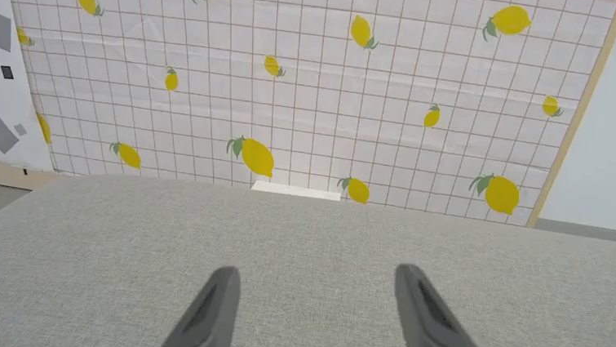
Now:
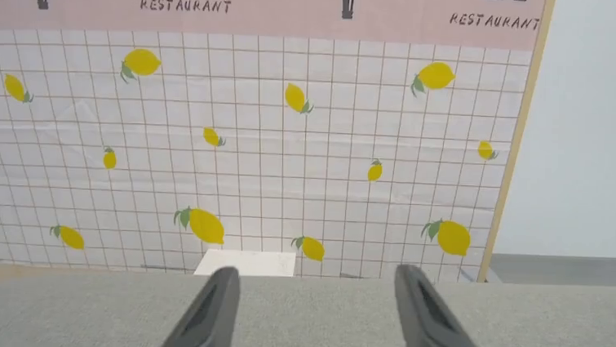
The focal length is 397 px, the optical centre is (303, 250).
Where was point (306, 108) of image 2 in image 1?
[370, 43]
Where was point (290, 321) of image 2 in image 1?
[347, 234]
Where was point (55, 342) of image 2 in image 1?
[135, 226]
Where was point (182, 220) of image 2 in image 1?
[234, 148]
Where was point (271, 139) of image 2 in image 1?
[331, 73]
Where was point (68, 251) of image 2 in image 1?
[125, 168]
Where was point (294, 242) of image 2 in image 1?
[341, 182]
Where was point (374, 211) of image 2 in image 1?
[425, 158]
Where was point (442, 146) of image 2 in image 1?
[506, 97]
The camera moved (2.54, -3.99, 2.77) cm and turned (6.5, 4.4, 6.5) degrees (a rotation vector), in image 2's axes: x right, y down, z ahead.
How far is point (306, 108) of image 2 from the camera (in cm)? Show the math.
Match in image 1: (370, 43)
Lens distortion: small
With the camera's turn undone = (370, 43) rotated by (-6.5, -4.4, -6.5) degrees = (317, 94)
Disparity in y = 94 - 108 = -14 px
Pixels from centre = 94 - 250 = -156 px
Depth = (focal length * move down - pixels from centre * move ahead) / disparity = (397 * (-3.99) - (-156) * 2.77) / (-14) = (-1584.03 - (-432.12)) / (-14) = -1151.91 / (-14) = 82.3 cm
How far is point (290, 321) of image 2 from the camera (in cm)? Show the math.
Match in image 1: (347, 234)
Lens distortion: small
With the camera's turn undone = (347, 234) rotated by (-6.5, -4.4, -6.5) degrees = (317, 276)
Disparity in y = 276 - 321 = -45 px
Pixels from centre = 276 - 250 = 26 px
Depth = (focal length * move down - pixels from centre * move ahead) / disparity = (397 * (-3.99) - 26 * 2.77) / (-45) = (-1584.03 - 72.02) / (-45) = -1656.05 / (-45) = 36.8 cm
